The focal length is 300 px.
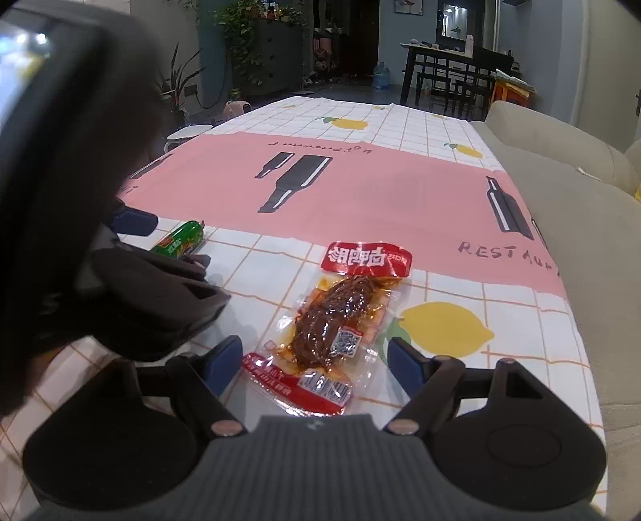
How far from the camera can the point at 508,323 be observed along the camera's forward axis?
18.5 centimetres

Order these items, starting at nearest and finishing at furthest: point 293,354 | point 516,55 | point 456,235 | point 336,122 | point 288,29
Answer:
1. point 293,354
2. point 456,235
3. point 336,122
4. point 516,55
5. point 288,29

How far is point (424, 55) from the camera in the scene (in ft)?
8.230

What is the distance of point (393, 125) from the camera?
577 mm

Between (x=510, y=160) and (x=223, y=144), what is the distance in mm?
553

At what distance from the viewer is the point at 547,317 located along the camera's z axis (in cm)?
18.5

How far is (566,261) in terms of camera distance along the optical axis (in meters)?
0.245

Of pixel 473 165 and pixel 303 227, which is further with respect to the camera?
pixel 473 165

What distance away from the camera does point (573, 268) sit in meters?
0.237

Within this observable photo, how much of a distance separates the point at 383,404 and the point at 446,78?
3.757 meters

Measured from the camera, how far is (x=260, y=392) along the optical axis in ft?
0.505

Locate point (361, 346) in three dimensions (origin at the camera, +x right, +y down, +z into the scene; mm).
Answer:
(26, 43, 168)

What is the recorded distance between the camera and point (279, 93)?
10.223ft

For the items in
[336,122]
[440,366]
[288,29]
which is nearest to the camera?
[440,366]

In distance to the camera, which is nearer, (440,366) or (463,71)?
(440,366)

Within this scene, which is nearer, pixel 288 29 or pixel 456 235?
pixel 456 235

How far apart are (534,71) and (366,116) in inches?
98.33

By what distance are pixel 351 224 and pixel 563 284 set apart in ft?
0.724

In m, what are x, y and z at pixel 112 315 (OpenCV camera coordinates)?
(-0.061, 0.013, 0.075)

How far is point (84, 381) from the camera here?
0.481 ft

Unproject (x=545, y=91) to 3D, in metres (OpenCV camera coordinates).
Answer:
(1.819, -1.422, 1.529)

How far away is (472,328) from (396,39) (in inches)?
200.38

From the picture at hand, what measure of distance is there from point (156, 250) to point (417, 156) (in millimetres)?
392
